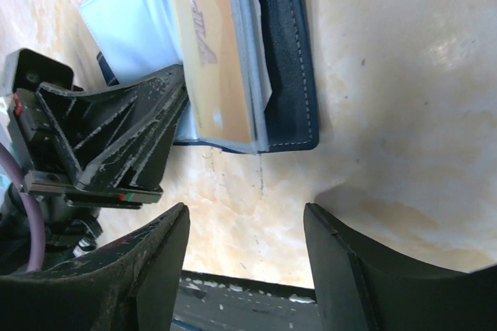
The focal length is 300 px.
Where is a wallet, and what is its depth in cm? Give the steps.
Location: (291, 117)
Edge pixels: (269, 76), (314, 75)
Apparent size = sqrt((314 - 269)^2 + (76 - 75)^2) = 45 px
Physical size ≈ 2.0 cm
Depth = focal length * physical size / apparent size = 300 * 2.0 / 45 = 13.3 cm
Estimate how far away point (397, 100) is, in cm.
10.8
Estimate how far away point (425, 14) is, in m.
0.094
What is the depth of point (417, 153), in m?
0.110
